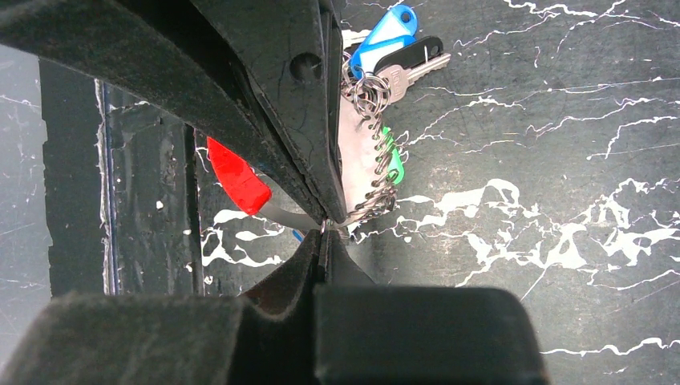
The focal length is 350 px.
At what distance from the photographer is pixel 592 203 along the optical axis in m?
0.21

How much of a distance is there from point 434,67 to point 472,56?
1.13 inches

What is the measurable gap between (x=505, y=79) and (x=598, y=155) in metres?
0.07

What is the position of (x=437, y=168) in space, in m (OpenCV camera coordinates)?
(0.062, -0.017, 0.223)

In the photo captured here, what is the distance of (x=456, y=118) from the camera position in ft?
0.73

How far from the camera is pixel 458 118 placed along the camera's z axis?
0.726 ft

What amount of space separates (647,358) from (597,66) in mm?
176

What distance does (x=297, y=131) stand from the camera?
0.10m

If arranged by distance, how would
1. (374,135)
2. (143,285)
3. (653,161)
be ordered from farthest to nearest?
(143,285) > (653,161) > (374,135)

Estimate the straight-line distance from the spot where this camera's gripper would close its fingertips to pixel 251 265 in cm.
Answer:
11.2

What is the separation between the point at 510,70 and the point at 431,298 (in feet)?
0.74

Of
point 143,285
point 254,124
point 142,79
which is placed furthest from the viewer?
point 143,285

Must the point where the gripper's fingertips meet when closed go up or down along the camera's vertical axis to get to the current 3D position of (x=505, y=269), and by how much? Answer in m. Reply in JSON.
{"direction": "down", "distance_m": 0.028}

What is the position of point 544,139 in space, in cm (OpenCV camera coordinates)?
(12.6, -3.5, 21.3)

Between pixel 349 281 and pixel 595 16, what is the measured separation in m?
0.24

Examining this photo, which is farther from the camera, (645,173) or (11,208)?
(11,208)

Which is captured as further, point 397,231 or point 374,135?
point 397,231

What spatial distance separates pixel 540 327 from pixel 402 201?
0.12 meters

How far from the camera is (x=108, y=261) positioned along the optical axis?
0.26m

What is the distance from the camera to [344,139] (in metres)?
0.17

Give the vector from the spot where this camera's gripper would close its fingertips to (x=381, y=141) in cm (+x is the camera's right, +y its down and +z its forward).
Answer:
(2.8, -4.4, 2.0)

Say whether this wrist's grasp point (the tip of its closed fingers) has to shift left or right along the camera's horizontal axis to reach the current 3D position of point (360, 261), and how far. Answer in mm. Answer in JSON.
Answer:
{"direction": "right", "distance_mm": 21}

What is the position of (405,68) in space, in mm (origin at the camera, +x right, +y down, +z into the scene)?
(39, -77, 209)

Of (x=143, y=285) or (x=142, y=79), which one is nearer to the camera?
(x=142, y=79)

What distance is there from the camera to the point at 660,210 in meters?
0.20

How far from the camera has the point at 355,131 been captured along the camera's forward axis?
0.17 metres

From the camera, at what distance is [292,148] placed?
0.355ft
